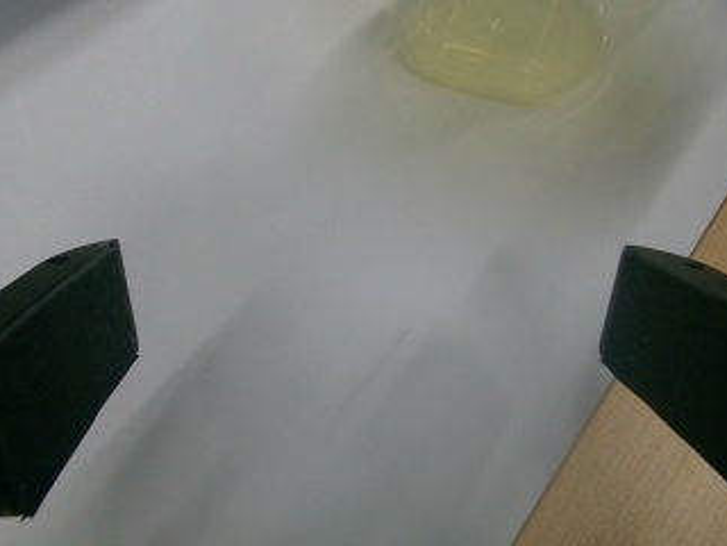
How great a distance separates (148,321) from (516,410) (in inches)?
3.65

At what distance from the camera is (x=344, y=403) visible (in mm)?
116

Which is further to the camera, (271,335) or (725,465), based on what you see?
(271,335)

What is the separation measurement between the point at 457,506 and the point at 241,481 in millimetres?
48

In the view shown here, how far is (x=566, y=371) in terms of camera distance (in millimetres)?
124

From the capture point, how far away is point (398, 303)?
0.129 meters

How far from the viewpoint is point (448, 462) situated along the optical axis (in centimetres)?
11.3

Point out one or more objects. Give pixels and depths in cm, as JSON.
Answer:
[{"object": "container", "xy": [503, 46], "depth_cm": 17.4}]

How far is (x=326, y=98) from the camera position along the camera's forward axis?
0.519 ft

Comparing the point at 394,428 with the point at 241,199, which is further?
the point at 241,199

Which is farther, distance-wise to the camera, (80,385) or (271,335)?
(271,335)

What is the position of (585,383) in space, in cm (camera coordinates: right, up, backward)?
(5.4, -2.7, -12.3)

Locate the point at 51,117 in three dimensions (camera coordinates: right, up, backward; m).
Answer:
(-0.098, 0.049, -0.148)

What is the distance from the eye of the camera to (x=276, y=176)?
144 mm

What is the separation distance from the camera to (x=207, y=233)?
0.134 meters

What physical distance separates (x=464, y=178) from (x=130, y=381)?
0.349 ft

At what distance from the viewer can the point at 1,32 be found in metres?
0.162

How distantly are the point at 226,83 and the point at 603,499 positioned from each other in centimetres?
15.9
